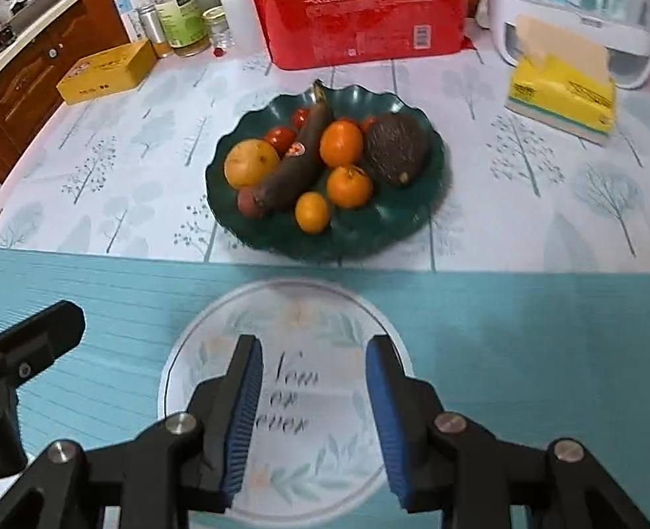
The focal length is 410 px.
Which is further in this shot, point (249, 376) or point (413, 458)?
point (249, 376)

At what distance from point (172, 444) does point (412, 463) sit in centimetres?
4.9

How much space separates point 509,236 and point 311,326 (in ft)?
0.644

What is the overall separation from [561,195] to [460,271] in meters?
0.149

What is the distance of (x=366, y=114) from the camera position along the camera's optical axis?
1.429 ft

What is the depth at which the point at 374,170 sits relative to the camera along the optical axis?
370 mm

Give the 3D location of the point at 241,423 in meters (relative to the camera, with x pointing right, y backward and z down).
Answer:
(-0.020, -0.089, 0.038)

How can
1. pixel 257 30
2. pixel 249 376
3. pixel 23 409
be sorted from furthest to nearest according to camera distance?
1. pixel 257 30
2. pixel 23 409
3. pixel 249 376

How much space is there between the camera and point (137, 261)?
1.267 ft

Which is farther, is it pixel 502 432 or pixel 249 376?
pixel 502 432

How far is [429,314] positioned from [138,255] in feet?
0.957

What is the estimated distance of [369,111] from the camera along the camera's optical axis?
0.435 meters

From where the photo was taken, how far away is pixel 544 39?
0.375 meters

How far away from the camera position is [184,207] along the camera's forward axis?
41.7 cm

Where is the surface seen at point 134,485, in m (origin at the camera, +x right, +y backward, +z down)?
(-0.034, -0.060, 0.041)

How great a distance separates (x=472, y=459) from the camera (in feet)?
0.228

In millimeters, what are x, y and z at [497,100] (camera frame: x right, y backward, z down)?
(219, -445, -203)

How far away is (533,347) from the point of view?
287 mm

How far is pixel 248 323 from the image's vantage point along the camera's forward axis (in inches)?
13.14

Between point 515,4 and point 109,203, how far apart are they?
0.568 m

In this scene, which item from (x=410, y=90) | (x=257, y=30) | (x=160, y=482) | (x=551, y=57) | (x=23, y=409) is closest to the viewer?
(x=160, y=482)

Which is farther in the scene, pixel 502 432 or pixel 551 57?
pixel 551 57

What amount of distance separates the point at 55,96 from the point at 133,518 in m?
1.822
